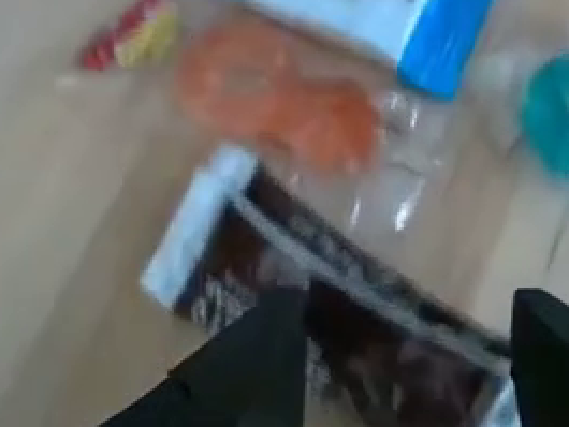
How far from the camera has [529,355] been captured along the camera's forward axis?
0.094 metres

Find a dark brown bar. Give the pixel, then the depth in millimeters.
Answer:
(344, 342), 115 millimeters

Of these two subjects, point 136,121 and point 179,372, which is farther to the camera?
point 136,121

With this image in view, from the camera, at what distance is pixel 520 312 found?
0.325 ft

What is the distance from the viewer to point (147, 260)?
0.136m

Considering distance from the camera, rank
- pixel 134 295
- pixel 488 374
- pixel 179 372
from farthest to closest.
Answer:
pixel 134 295, pixel 488 374, pixel 179 372

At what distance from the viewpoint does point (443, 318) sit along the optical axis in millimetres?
117

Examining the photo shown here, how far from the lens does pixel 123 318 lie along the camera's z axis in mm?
132

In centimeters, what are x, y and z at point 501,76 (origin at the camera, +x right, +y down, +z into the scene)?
(4.7, -3.0, 14.6)

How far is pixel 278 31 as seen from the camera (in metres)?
0.147

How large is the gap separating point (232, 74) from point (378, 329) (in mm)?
61

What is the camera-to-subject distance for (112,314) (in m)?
0.132

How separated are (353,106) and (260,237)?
0.035m

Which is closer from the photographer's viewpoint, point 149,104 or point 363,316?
point 363,316

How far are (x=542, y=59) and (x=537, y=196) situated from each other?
0.033 meters

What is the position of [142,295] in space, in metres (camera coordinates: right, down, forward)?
(-0.026, 0.015, 0.133)

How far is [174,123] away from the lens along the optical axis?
0.477 ft

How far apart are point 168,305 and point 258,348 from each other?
0.161 feet
